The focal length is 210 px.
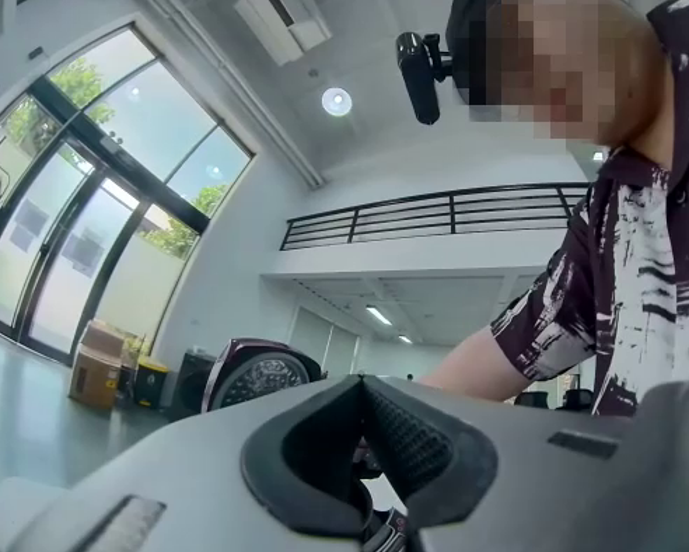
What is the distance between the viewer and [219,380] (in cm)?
30.5

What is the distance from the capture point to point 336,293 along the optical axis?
465.5cm

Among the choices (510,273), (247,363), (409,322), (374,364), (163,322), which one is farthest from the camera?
(374,364)

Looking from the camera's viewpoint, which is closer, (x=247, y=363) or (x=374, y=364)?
(x=247, y=363)

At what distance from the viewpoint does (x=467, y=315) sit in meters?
3.938

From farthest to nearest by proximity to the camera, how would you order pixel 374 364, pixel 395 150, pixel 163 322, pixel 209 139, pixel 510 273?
pixel 374 364
pixel 395 150
pixel 209 139
pixel 163 322
pixel 510 273

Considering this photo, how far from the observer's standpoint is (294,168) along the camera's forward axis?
14.764 ft

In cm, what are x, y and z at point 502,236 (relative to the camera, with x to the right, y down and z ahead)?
(178.1, -45.3, 202.6)

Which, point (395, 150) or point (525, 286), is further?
point (395, 150)

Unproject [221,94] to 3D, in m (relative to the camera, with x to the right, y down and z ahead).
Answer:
(-2.253, -3.251, 2.825)

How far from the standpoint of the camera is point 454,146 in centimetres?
328.5

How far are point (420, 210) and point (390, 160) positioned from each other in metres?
1.645

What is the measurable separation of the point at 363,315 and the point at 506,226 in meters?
4.224

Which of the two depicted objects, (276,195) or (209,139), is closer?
(209,139)

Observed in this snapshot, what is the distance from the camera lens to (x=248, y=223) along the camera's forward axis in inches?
144.14

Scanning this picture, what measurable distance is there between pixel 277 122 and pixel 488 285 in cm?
466.8

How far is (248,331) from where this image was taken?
358.1 centimetres

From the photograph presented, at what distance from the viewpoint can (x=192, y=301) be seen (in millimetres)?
2819

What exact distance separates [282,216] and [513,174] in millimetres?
4293

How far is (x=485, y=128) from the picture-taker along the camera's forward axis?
10.187 ft

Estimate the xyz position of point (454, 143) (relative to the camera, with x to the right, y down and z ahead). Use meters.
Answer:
(2.053, -2.513, 3.310)

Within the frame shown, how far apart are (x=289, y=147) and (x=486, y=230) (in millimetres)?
3971

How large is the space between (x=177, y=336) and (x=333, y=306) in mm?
3682
